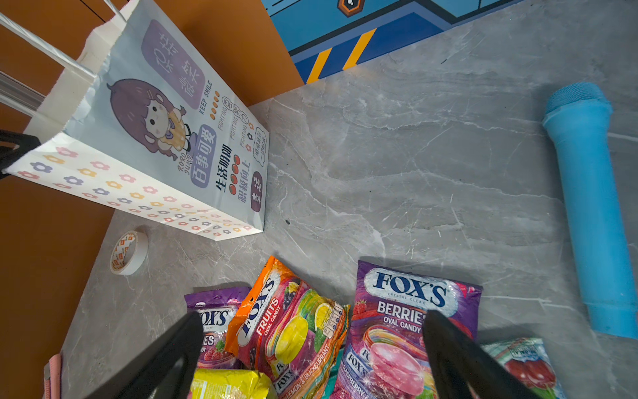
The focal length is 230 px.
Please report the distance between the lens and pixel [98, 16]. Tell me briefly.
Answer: Approximately 14.6 inches.
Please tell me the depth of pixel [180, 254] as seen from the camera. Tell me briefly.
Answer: Close to 18.0 inches.
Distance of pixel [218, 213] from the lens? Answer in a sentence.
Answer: The camera is 12.2 inches from pixel [218, 213].
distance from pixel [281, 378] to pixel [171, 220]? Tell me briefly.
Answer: Somewhere around 9.4 inches.
